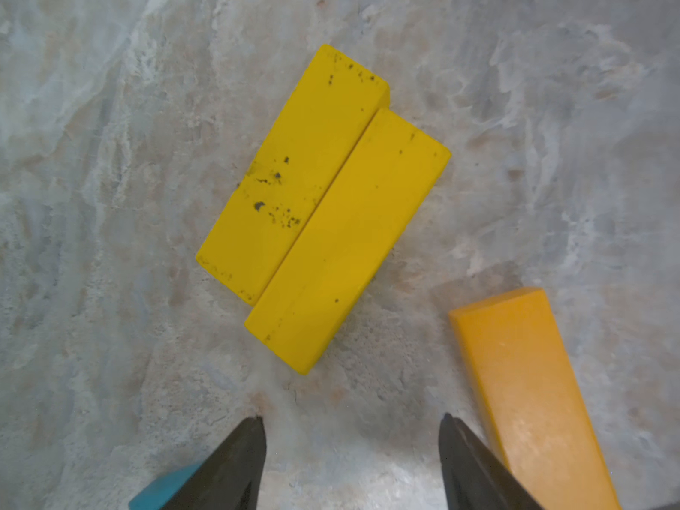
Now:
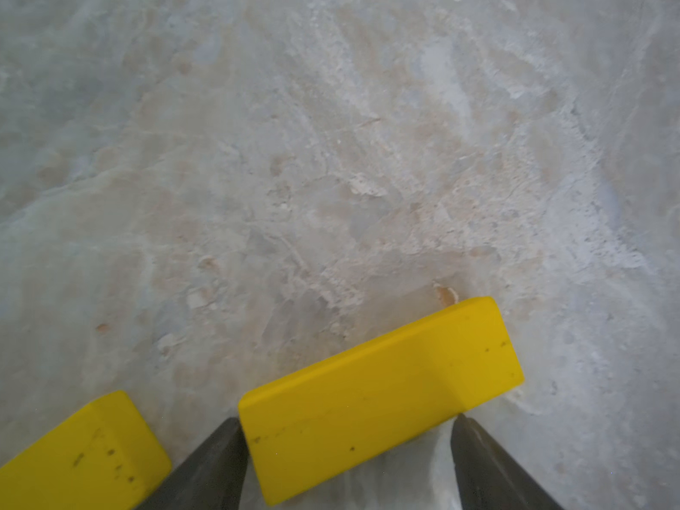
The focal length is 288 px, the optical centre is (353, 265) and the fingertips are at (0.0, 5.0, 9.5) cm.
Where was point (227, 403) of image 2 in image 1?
[420, 60]
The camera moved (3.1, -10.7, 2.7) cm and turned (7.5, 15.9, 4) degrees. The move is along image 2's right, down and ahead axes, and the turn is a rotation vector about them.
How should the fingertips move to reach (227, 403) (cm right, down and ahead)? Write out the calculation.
In image 1: (420, 60)
Lens distortion: small
Corrected for the turn = (420, 60) rotated by (-7.5, -15.9, -4) degrees = (325, 114)
Parallax in y = 114 - 403 = -289 px
Pixels from centre = 114 - 265 = -151 px
Depth = (focal length * move down - pixels from centre * move ahead) / parallax = (288 * (-10.7) - (-151) * 2.7) / (-289) = (-3081.6 - (-407.7)) / (-289) = -2673.9 / (-289) = 9.3 cm
Right of the camera ~ -4.0 cm
Down from the camera ~ 4.1 cm
Offset = (right, down, depth) - fingertips = (-4.0, 4.1, 9.3) - (0.0, 5.0, 9.5) = (-4.0, -0.9, -0.2) cm
Would closing now pinch that exact spot? maybe
